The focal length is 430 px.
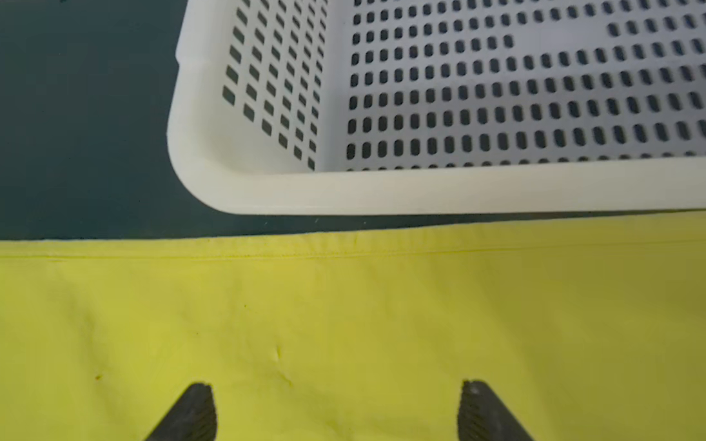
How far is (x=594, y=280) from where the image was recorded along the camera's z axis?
0.222 metres

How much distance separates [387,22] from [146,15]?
0.212 metres

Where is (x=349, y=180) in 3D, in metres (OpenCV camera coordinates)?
(-0.001, -0.013, 0.147)

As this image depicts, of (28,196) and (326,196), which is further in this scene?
(28,196)

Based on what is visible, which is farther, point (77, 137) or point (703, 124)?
point (77, 137)

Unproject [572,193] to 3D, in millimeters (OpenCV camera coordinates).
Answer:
(65, -9, 135)

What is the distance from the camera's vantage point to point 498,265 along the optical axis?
231mm

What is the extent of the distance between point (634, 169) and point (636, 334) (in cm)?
11.0

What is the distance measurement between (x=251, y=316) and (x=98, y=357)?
0.095m

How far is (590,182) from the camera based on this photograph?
13.5 centimetres

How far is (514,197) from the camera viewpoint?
0.138 meters

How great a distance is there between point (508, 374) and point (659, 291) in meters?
0.078

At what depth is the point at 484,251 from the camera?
23.4 centimetres

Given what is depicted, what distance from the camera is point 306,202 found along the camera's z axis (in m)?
0.149

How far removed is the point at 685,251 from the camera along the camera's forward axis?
221mm

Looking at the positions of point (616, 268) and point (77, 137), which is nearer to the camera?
point (616, 268)

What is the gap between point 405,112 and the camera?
26.8 cm

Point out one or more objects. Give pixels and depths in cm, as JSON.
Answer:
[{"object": "white basket", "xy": [501, 187], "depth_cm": 13.9}]
